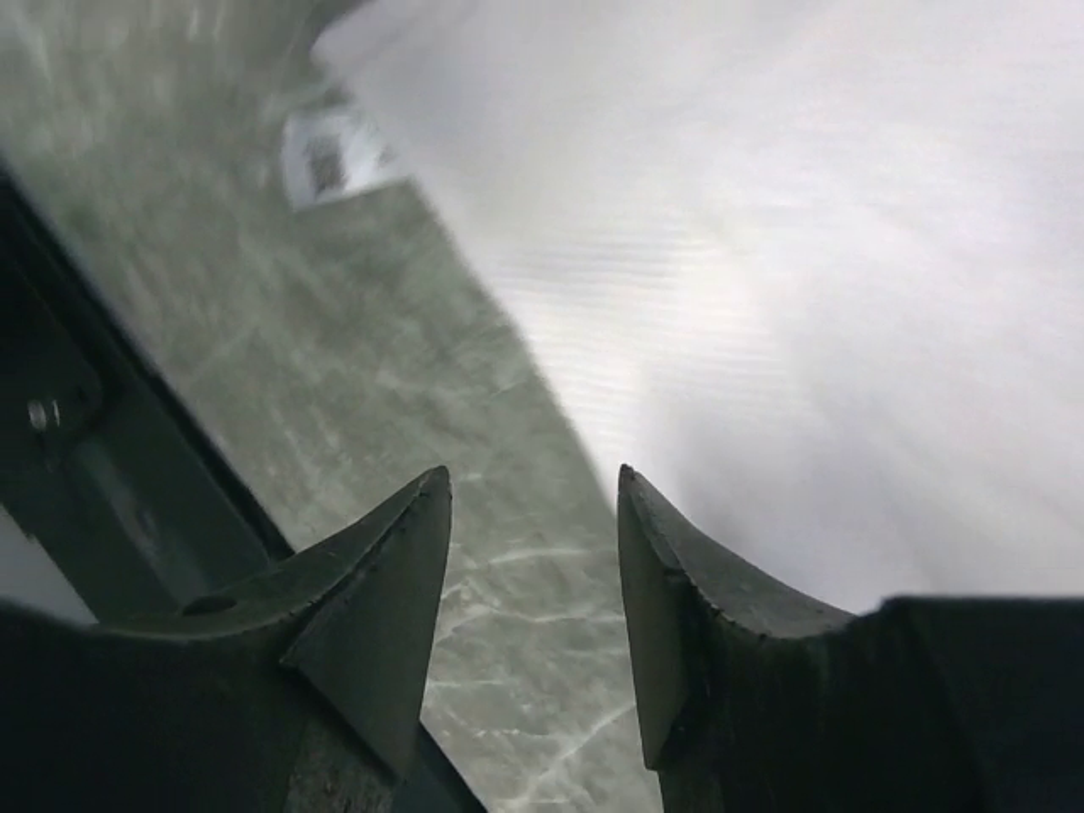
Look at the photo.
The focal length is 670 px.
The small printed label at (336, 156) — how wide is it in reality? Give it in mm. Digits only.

33

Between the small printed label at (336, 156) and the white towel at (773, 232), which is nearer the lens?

white towel

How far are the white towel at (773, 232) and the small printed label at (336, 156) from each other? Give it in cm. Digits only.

16.6

